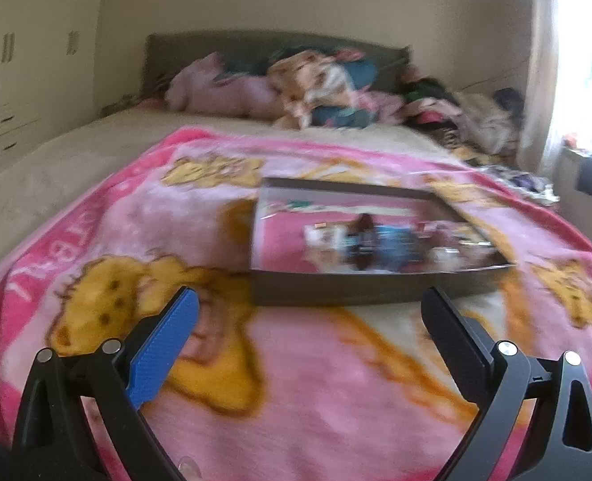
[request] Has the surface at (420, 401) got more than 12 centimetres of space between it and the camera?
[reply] yes
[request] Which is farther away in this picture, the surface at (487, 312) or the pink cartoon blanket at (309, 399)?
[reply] the surface at (487, 312)
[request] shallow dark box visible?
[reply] yes
